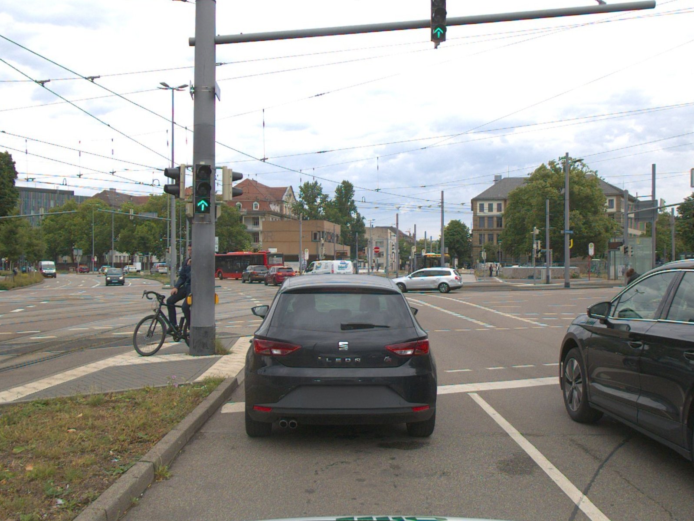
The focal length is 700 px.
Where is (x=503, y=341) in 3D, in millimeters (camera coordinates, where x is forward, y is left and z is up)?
(15623, -3506, -1715)

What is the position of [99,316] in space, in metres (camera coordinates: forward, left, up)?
(24.20, 8.54, -1.82)

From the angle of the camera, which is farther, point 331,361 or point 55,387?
point 55,387

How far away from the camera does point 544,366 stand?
37.6 ft

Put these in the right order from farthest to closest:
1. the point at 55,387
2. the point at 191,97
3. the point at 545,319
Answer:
the point at 545,319 > the point at 191,97 > the point at 55,387

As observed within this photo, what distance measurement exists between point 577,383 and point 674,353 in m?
2.20

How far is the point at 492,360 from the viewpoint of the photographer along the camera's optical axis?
475 inches

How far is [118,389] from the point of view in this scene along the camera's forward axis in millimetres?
8950

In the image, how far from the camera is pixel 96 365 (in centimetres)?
1125

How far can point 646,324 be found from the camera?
20.0 ft

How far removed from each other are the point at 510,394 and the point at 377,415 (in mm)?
3637

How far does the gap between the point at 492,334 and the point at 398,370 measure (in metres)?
12.1

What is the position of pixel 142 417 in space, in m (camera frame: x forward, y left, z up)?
(6.58, 1.91, -1.40)

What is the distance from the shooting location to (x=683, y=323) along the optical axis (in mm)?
5383

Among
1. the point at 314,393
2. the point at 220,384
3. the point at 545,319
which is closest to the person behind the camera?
the point at 314,393

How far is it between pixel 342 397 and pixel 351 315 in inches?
24.8

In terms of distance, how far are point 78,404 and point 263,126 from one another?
68.8 ft

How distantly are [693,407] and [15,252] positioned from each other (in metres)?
65.6

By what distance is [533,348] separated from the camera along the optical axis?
46.5ft

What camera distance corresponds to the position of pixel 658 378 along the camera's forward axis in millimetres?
5492

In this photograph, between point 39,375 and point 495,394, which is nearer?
point 495,394

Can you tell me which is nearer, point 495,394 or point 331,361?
point 331,361

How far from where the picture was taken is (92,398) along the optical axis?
7.82 m
